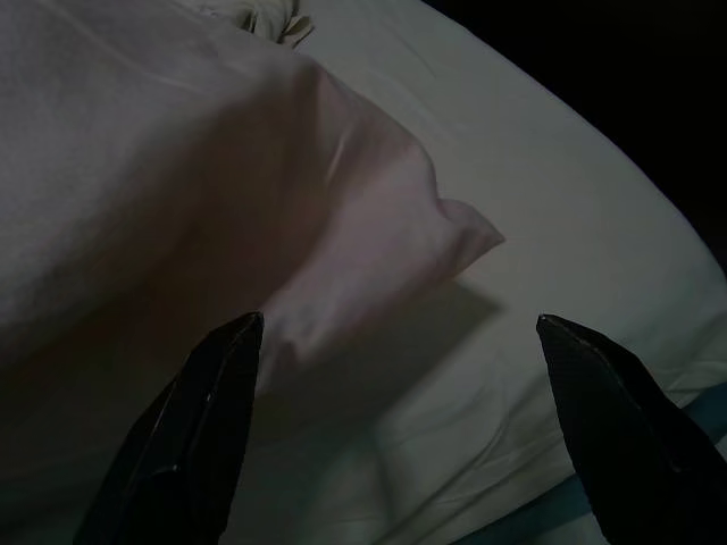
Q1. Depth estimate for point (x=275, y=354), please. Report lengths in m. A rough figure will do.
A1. 0.14

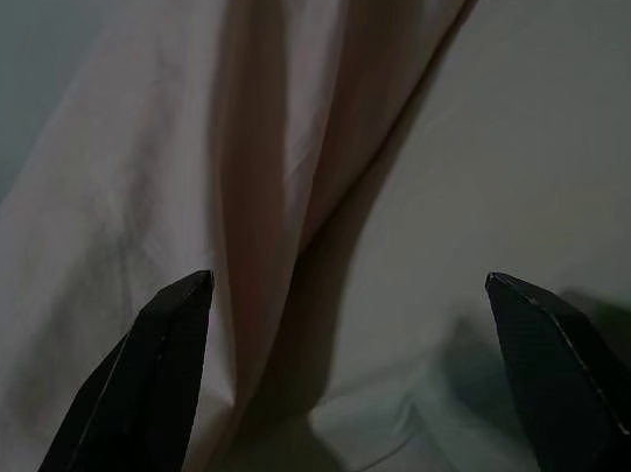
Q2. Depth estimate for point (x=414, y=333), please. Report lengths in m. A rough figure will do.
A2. 0.17

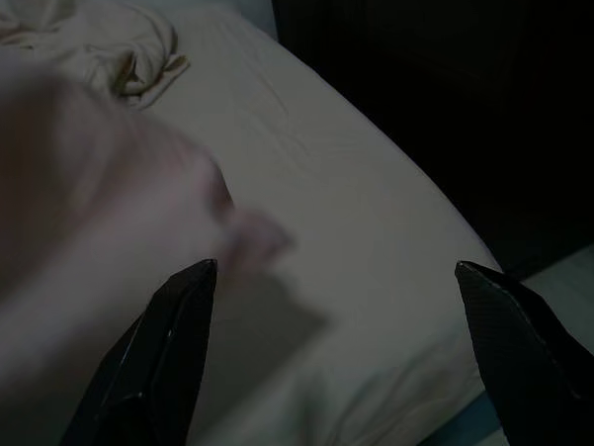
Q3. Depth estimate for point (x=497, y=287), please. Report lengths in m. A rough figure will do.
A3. 0.09

